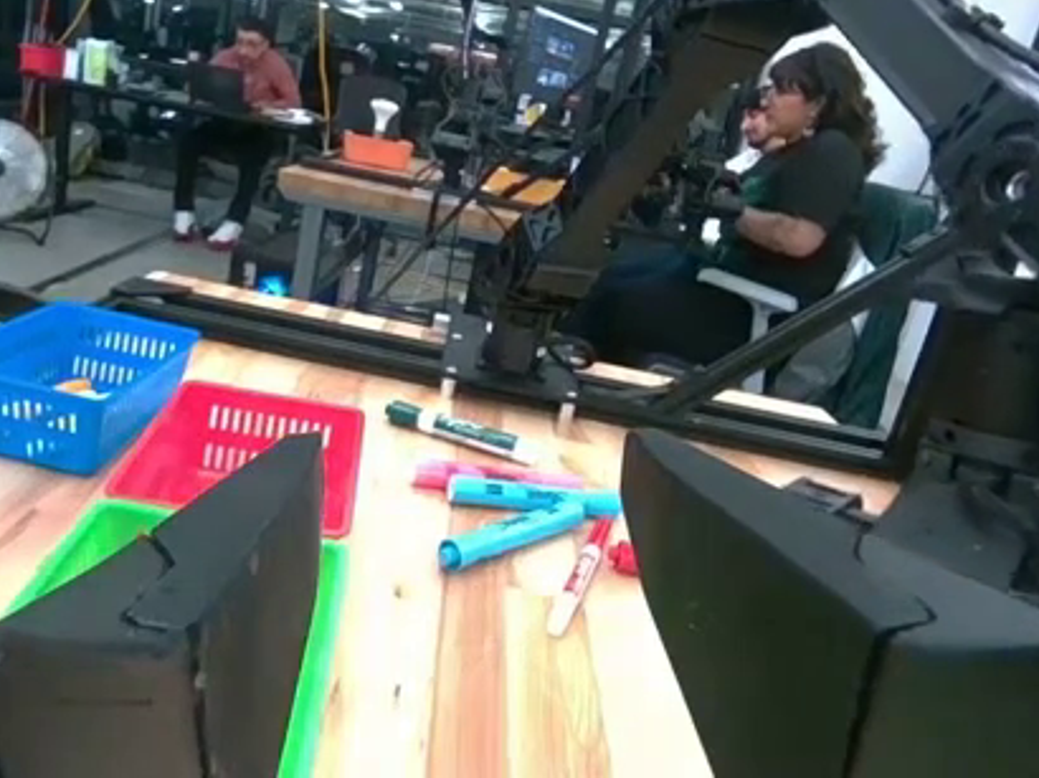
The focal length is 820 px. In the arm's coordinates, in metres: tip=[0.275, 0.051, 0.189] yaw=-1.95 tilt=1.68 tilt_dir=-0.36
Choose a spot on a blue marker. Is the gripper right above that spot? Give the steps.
Blue marker: at (515, 533)
Spot straight below the gripper: below the picture
Gap right in the picture ~ 0.079 m
Gap up in the picture ~ 0.345 m
Picture right, in the arm's axes = (cos(yaw), sin(yaw)) = (cos(-1.95), sin(-1.95)) = (-0.370, -0.929)
Picture up, in the arm's axes = (-sin(yaw), cos(yaw)) = (0.929, -0.370)
Move = gap right * picture right + gap up * picture up = 0.079 * (-0.370, -0.929) + 0.345 * (0.929, -0.370) = (0.291, -0.201) m
Goal = tip + move = (0.275, 0.051) + (0.291, -0.201) = (0.566, -0.150) m
Length of the move = sqrt(0.291**2 + (-0.201)**2) = 0.354 m
Lined up (within 0.02 m)? 0.354 >= 0.02, so no
